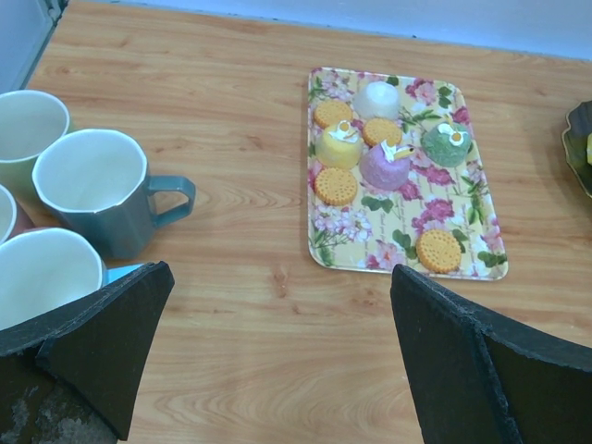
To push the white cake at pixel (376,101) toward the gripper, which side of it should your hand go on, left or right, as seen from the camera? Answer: right
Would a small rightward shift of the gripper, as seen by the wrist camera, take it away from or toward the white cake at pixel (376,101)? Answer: toward
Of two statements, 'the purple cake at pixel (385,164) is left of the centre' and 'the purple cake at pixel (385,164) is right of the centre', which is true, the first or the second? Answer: the second
